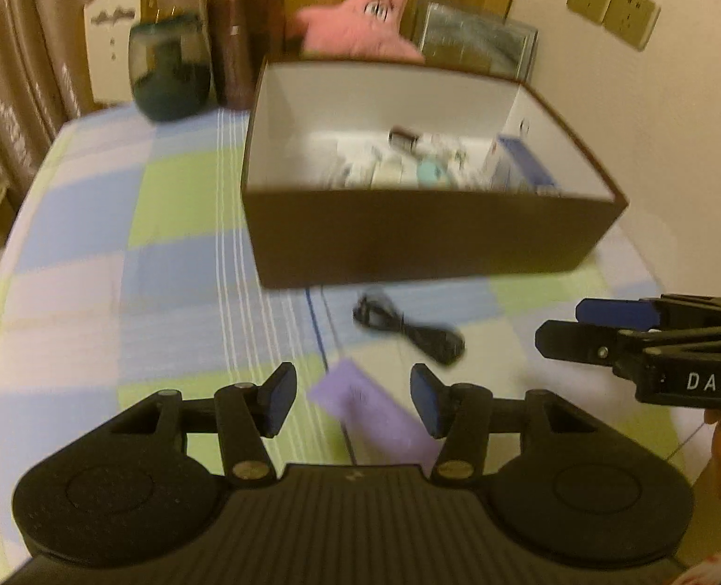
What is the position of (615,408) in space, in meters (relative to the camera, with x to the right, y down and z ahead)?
(0.259, 0.119, 0.271)

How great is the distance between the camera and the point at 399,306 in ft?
1.01

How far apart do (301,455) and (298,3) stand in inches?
23.48

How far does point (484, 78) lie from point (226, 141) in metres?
0.35

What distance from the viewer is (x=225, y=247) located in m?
0.32

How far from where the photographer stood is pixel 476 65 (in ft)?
1.64

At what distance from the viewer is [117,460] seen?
5.3 centimetres

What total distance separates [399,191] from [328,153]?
0.757ft

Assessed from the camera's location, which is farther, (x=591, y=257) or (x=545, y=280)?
(x=591, y=257)

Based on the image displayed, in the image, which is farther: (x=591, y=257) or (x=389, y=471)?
(x=591, y=257)

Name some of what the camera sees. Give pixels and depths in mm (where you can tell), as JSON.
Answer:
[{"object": "coiled black cable", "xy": [410, 330]}, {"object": "brown box", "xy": [410, 237], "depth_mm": 261}, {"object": "purple packet", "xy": [377, 409], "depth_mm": 255}, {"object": "checked cloth", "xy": [176, 214], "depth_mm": 335}]

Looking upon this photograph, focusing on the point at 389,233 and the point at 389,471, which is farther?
the point at 389,233

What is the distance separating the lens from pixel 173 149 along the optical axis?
0.39 meters

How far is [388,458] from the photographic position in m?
0.24

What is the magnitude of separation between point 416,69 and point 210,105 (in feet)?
1.05

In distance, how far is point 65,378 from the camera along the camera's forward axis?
0.22 meters

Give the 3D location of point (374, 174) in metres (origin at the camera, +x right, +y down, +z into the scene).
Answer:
(0.016, -0.135, 0.388)

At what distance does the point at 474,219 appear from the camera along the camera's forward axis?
25.1cm
